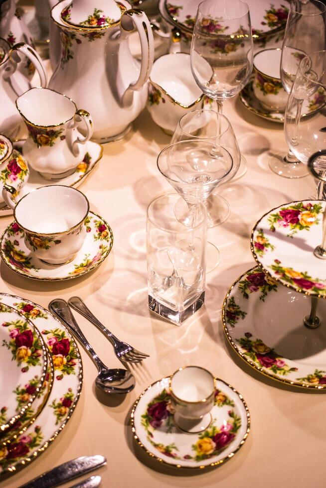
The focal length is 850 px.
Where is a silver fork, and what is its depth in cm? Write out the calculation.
Pixel: (115, 342)
Endpoints: (70, 298), (139, 362)
Apparent size = √((139 - 70)² + (362 - 298)²) = 94 px
True size ≈ 10.8 cm
Depth = focal length · true size / apparent size = 850 · 10.8 / 94 = 97.7 cm
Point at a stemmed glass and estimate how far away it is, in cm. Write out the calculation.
Pixel: (195, 176)
Endpoints: (193, 139), (210, 269)
Apparent size = √((210 - 193)² + (269 - 139)²) = 131 px
True size ≈ 16.6 cm
Depth = focal length · true size / apparent size = 850 · 16.6 / 131 = 107.7 cm
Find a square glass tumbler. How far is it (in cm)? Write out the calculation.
Pixel: (175, 260)
Endpoints: (172, 193), (179, 324)
Apparent size = √((179 - 172)² + (324 - 193)²) = 131 px
True size ≈ 15.4 cm
Depth = focal length · true size / apparent size = 850 · 15.4 / 131 = 99.9 cm
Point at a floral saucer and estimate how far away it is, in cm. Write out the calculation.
Pixel: (189, 444)
Endpoints: (131, 425), (248, 430)
Apparent size = √((248 - 131)² + (430 - 425)²) = 117 px
True size ≈ 12.0 cm
Depth = focal length · true size / apparent size = 850 · 12.0 / 117 = 87.2 cm
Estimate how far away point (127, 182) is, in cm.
121.5
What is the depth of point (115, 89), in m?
1.22
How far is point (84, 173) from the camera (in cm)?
120.8
